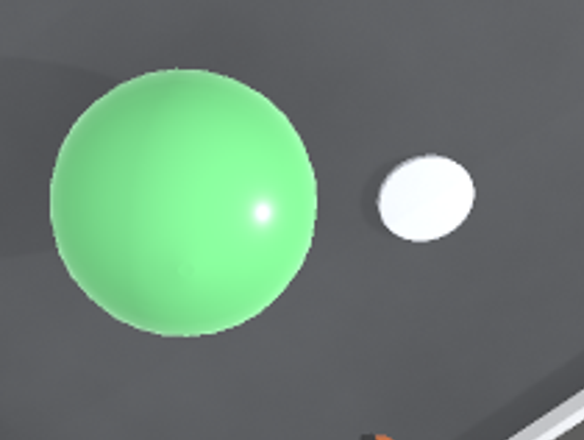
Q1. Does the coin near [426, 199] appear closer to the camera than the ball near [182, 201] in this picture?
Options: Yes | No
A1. No

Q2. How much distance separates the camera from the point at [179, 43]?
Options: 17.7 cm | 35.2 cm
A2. 17.7 cm

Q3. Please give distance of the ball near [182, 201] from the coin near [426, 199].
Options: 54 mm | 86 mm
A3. 86 mm

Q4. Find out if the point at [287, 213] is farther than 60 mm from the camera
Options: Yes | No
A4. Yes

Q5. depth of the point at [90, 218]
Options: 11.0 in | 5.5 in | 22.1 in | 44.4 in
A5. 5.5 in

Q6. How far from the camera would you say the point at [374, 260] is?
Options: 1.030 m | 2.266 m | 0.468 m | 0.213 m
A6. 0.213 m

